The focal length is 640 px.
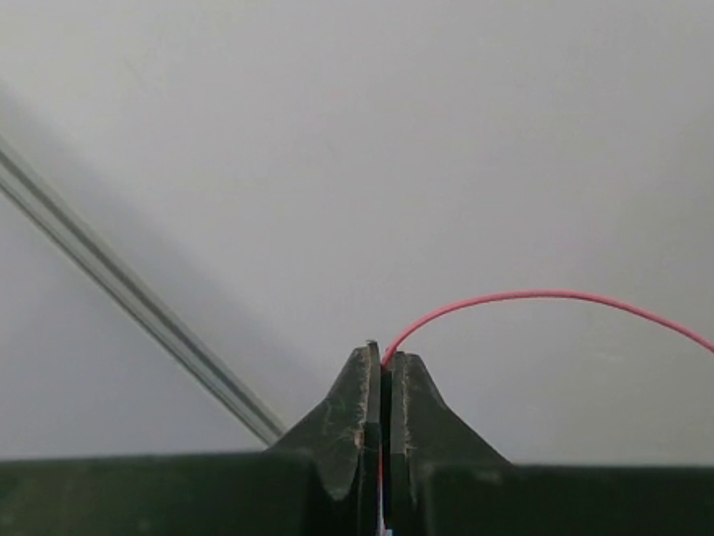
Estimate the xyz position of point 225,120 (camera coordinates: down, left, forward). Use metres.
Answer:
(-0.096, 0.085, 0.423)

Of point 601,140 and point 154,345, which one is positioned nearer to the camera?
point 601,140

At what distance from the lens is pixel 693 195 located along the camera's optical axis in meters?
0.281

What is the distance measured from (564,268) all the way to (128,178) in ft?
1.213

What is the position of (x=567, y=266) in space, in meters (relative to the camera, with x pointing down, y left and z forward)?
(-0.001, -0.120, 0.355)

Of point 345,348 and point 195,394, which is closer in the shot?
point 345,348

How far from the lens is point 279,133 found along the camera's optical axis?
0.404 m

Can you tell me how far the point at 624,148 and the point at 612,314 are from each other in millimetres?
118

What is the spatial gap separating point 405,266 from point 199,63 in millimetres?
182

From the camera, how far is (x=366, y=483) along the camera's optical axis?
7.4 cm

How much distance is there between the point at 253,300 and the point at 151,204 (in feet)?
0.399

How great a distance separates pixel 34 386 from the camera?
0.643 meters

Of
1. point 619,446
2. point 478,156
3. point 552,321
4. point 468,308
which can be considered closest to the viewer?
point 478,156

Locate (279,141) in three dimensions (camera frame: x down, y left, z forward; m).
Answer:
(-0.080, 0.048, 0.409)

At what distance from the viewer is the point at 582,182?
0.309m

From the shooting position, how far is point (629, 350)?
1.241 ft

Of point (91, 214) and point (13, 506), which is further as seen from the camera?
point (91, 214)

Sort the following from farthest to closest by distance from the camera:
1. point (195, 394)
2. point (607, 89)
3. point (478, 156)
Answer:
point (195, 394)
point (478, 156)
point (607, 89)

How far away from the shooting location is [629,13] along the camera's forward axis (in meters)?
0.242

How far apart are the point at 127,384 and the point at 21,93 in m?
0.319

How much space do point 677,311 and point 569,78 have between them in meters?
0.148

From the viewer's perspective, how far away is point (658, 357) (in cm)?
36.8

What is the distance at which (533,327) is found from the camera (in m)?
0.411
